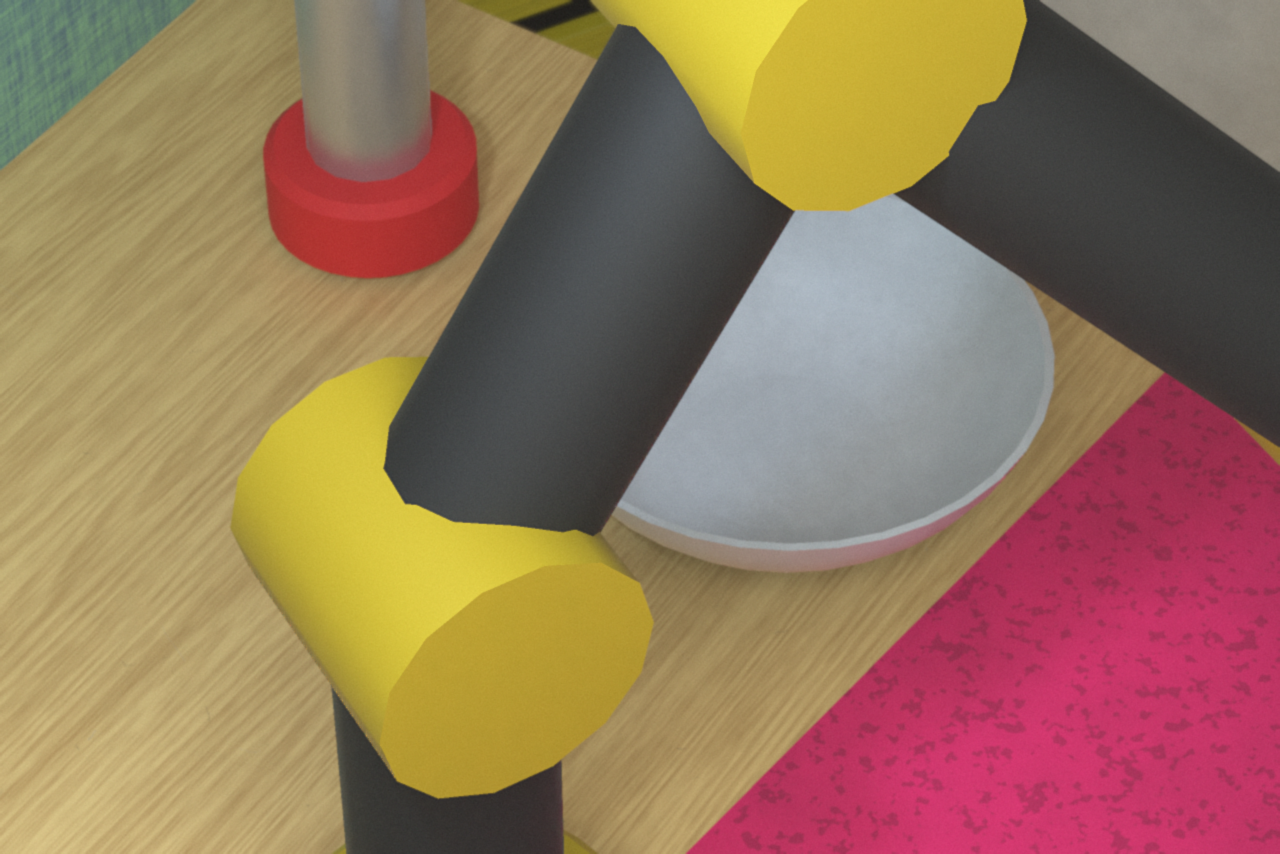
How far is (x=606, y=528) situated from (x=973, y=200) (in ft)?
1.166

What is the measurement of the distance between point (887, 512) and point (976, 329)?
74 millimetres

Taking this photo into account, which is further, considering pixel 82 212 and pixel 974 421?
pixel 82 212

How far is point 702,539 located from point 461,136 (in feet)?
0.735

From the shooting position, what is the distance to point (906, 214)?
1.341 metres

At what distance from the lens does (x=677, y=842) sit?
3.965 feet

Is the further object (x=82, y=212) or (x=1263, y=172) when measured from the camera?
(x=82, y=212)

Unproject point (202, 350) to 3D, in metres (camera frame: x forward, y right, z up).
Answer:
(1.362, -0.151, 0.026)

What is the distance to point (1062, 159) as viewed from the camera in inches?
38.03

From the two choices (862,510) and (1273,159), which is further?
(1273,159)

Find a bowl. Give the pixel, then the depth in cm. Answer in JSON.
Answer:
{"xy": [849, 399], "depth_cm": 133.8}

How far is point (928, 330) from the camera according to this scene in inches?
52.75

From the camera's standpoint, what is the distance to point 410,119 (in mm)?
1359

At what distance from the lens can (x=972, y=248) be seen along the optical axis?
132.8cm

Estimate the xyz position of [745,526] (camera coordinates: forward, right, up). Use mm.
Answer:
(1296, 35, -33)

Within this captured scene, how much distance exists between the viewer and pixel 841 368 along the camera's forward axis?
4.420ft

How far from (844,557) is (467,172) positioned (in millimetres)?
229

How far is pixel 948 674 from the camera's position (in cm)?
125.4
